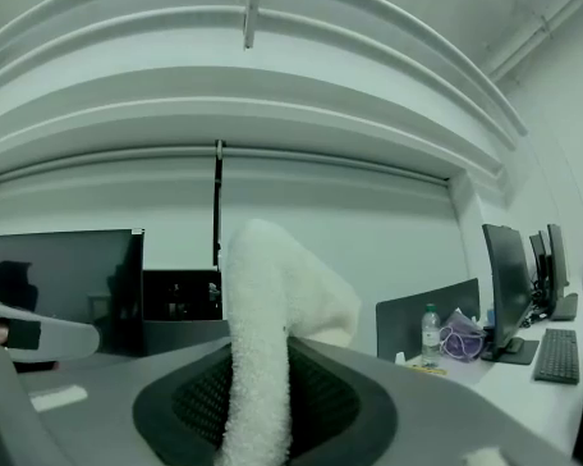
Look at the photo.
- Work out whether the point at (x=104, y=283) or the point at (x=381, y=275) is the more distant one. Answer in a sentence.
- Of the point at (x=104, y=283) and the point at (x=381, y=275), the more distant from the viewpoint is the point at (x=381, y=275).
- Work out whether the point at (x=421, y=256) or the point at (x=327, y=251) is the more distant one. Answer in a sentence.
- Of the point at (x=421, y=256) and the point at (x=327, y=251), the more distant from the viewpoint is the point at (x=421, y=256).
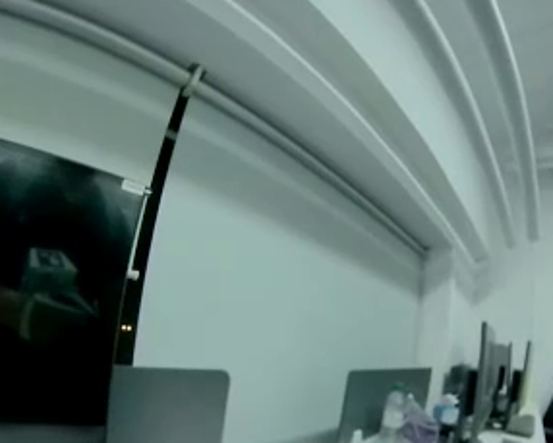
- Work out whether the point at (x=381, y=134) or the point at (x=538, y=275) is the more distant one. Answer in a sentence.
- Of the point at (x=381, y=134) and the point at (x=538, y=275), the more distant from the viewpoint is the point at (x=538, y=275).
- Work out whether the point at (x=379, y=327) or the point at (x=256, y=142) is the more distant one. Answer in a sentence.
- Of the point at (x=379, y=327) and the point at (x=256, y=142), the more distant from the viewpoint is the point at (x=379, y=327).
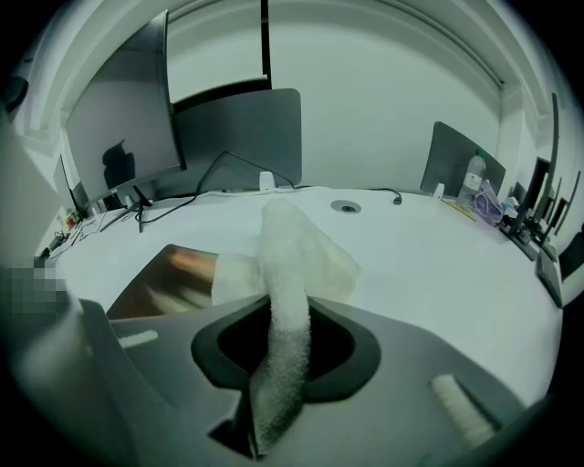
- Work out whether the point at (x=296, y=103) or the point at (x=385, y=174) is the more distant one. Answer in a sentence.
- Of the point at (x=296, y=103) and the point at (x=385, y=174), the more distant from the viewpoint is the point at (x=385, y=174).
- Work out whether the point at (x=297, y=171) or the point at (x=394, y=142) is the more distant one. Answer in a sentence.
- Of the point at (x=297, y=171) and the point at (x=394, y=142), the more distant from the viewpoint is the point at (x=394, y=142).
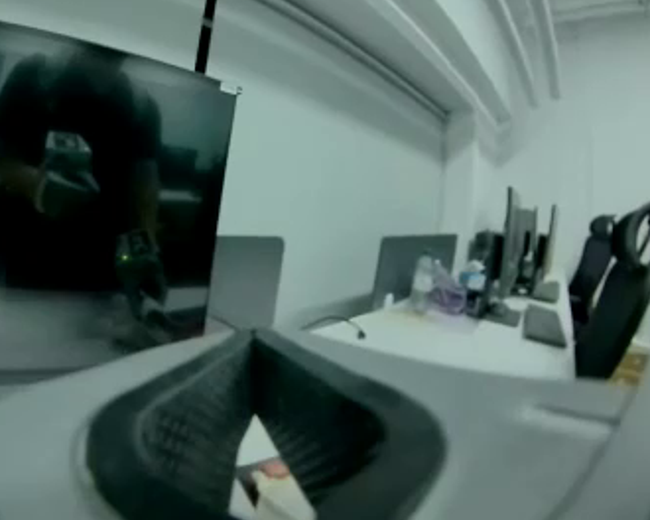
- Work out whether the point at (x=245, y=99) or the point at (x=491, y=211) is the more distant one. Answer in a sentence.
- Of the point at (x=245, y=99) and the point at (x=491, y=211), the more distant from the viewpoint is the point at (x=491, y=211).
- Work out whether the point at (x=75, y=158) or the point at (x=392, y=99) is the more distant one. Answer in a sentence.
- Of the point at (x=75, y=158) and the point at (x=392, y=99), the more distant from the viewpoint is the point at (x=392, y=99).
